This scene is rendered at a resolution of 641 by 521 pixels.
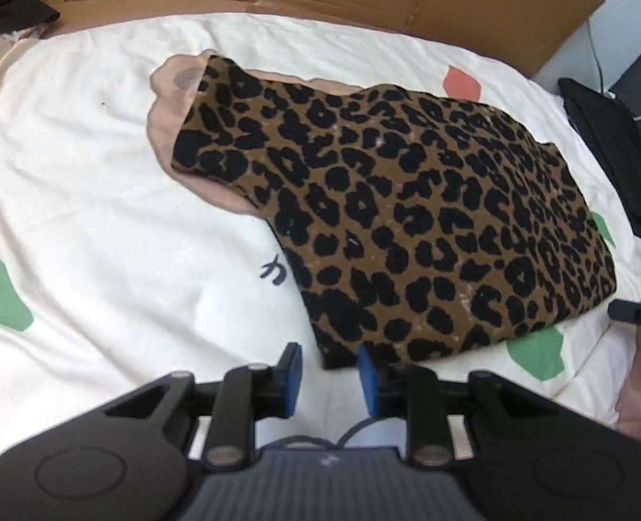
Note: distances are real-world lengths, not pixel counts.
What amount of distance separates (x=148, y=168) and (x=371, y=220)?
0.496 ft

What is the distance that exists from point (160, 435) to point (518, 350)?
0.240 meters

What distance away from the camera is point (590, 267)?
25.6 centimetres

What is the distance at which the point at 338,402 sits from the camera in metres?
0.184

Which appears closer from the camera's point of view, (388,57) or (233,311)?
(233,311)

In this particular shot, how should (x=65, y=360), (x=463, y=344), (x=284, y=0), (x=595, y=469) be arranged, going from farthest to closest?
(x=284, y=0) → (x=463, y=344) → (x=65, y=360) → (x=595, y=469)

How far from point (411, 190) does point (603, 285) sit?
0.220 metres

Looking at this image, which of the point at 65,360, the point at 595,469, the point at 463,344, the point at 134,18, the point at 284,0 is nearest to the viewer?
the point at 595,469

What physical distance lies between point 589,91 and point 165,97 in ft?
2.206

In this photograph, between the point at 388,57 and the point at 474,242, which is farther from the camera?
the point at 388,57

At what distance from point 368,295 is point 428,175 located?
98mm

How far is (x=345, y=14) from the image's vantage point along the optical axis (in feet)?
1.366

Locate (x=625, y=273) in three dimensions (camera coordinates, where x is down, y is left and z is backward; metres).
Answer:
(0.013, -0.359, -0.304)

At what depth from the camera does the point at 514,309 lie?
0.216 m

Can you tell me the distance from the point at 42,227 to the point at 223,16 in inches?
12.08

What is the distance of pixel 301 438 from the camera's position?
0.171 m

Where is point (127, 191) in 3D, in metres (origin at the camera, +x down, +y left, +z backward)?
(-0.045, 0.125, -0.202)

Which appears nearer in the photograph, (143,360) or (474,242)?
(143,360)

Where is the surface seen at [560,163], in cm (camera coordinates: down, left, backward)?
(-11.0, -26.5, -31.7)

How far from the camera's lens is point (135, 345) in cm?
16.5

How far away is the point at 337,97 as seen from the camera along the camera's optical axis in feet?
0.874

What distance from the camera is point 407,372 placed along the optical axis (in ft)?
0.343

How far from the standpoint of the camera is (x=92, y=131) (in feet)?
0.701
